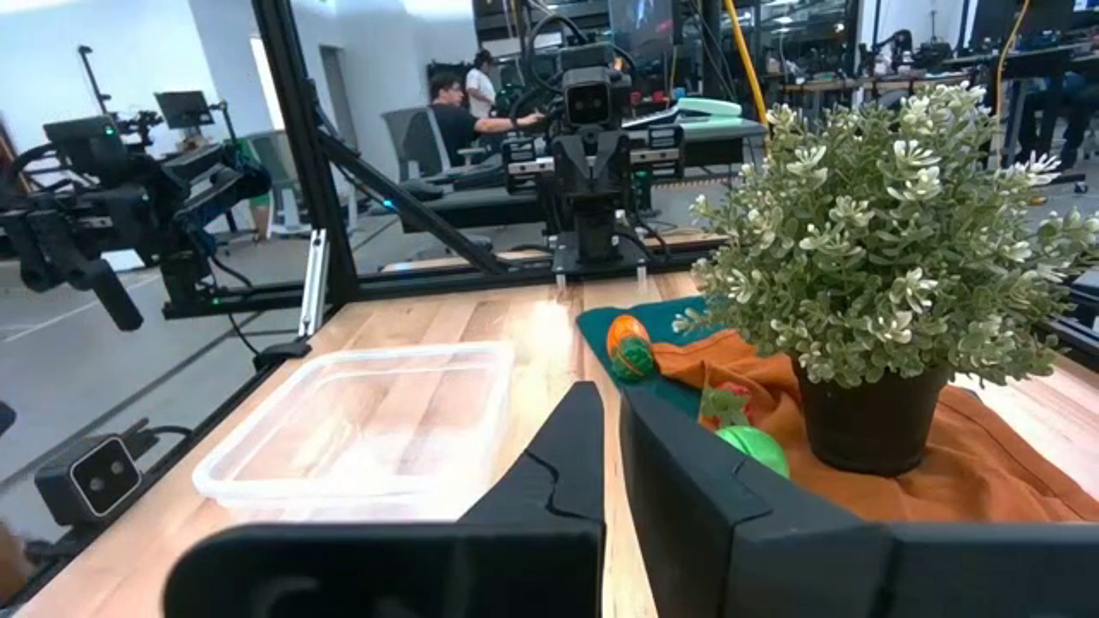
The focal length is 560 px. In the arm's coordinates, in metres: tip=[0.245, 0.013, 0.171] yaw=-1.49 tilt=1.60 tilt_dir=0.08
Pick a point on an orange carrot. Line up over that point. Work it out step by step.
Orange carrot: at (631, 349)
Where the gripper would land: below the image
Gap right in the image ≈ 0.049 m
Gap up in the image ≈ 0.350 m
Image right, in the arm's axes = (cos(yaw), sin(yaw)) = (cos(-1.49), sin(-1.49)) = (0.081, -0.997)
Image up, in the arm's axes = (-sin(yaw), cos(yaw)) = (0.997, 0.081)
Move = gap right × image right + gap up × image up = 0.049 × (0.081, -0.997) + 0.350 × (0.997, 0.081) = (0.353, -0.021) m
Target = tip + move = (0.245, 0.013) + (0.353, -0.021) = (0.598, -0.008) m
Distance to move = √(0.353² + (-0.021)²) = 0.354 m
Lined up before the move (within 0.02 m)? 0.354 ≥ 0.02, so no
